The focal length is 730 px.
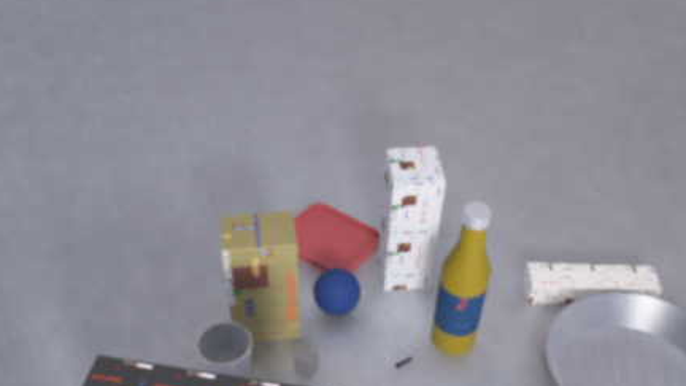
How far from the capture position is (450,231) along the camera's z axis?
116.2 cm

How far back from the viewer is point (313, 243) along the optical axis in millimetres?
1130

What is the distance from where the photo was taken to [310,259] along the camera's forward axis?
109.2cm

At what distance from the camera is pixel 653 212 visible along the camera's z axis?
1206 millimetres

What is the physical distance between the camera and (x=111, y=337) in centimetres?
98.1

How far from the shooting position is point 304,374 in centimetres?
93.2

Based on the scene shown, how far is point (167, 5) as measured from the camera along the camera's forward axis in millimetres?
1753

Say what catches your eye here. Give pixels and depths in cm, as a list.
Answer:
- block [307,362]: 91.5 cm

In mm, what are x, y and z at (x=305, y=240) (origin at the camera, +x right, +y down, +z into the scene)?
(-59, 75, 1135)

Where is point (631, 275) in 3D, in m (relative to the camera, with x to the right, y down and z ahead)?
(0.405, 0.118, 1.040)

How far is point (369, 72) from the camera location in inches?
60.26

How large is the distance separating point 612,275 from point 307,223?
18.09 inches
